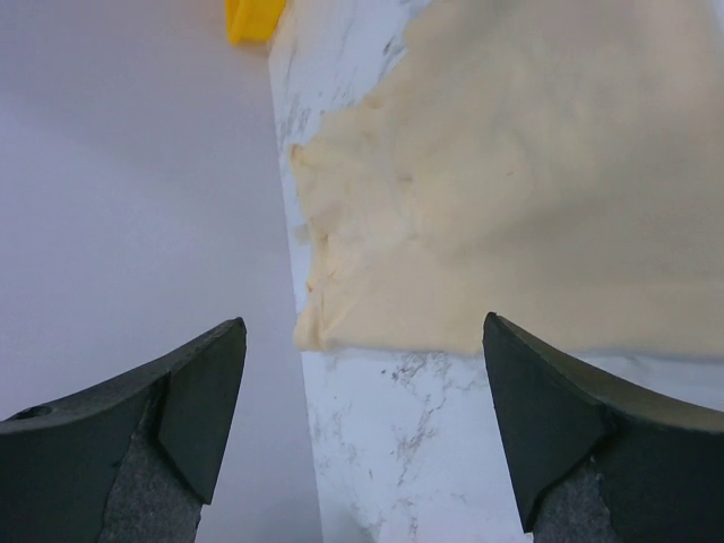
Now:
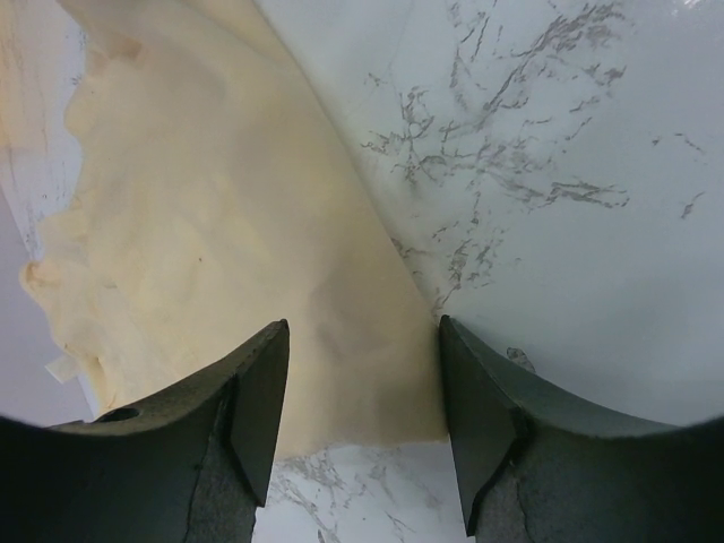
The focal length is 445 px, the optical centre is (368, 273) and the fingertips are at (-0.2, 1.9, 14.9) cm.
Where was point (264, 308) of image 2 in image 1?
[561, 222]
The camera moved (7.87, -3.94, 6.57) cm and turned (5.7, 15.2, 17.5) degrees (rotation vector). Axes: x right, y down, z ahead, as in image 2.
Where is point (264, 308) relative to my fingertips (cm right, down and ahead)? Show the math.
In image 1: (561, 222)
Lens distortion: small
Corrected for the turn = (561, 222) rotated by (-5.7, -15.2, -17.5) degrees = (417, 234)
Shift in x = 417 - 264 = 153 px
Pixels from centre = 417 - 368 = 49 px
Depth = (focal length · move right - pixels from centre · move ahead) / shift = (445 · 7.87 - 49 · 6.57) / 153 = (3502.15 - 321.93) / 153 = 3180.22 / 153 = 20.8 cm
Right of the camera = (x - centre x) · depth / focal length = (264 - 368) · 20.8 / 445 = -4.9 cm
Down from the camera = (y - centre y) · depth / focal length = (308 - 273) · 20.8 / 445 = 1.6 cm
From the fingertips = (right, down, depth) - fingertips = (-4.9, 1.6, 20.8) - (-0.2, 1.9, 14.9) = (-4.7, -0.3, 5.9) cm
Between the fingers? no
